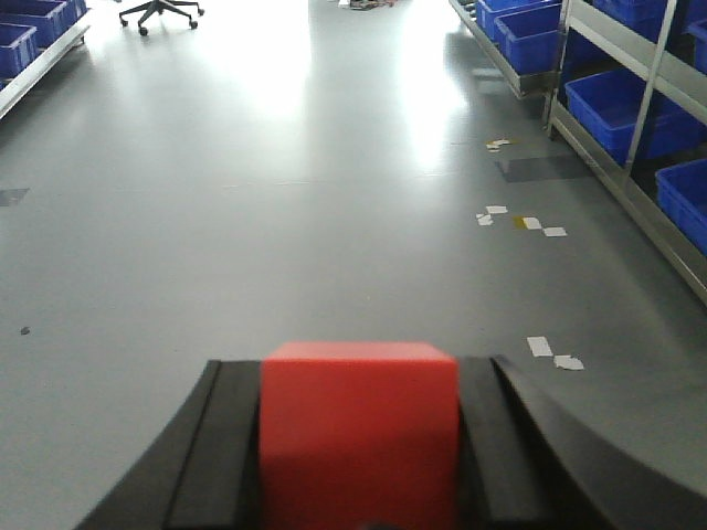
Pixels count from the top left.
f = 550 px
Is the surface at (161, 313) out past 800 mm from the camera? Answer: yes
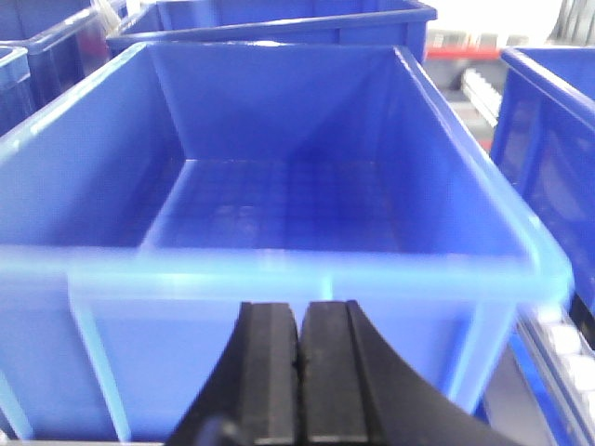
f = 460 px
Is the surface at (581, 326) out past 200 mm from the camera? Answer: yes
